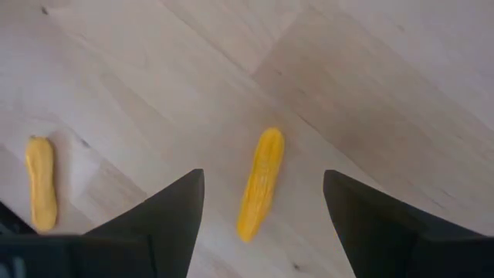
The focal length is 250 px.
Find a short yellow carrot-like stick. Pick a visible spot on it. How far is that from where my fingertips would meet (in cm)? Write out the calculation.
Where the fingertips would meet: pixel (270, 181), depth ≈ 10.9 cm
Short yellow carrot-like stick: pixel (261, 185), depth ≈ 11.6 cm
Ahead = object depth − fingertip depth = 11.6 − 10.9 = 0.7 cm
Right of the fingertips ≈ -0.3 cm
Down from the fingertips ≈ 0.3 cm
Distance = √(ahead² + right² + down²) = √(0.7² + (-0.3)² + 0.3²) = 0.8 cm
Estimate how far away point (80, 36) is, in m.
0.13
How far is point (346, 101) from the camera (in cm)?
10.6
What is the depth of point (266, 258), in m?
0.13
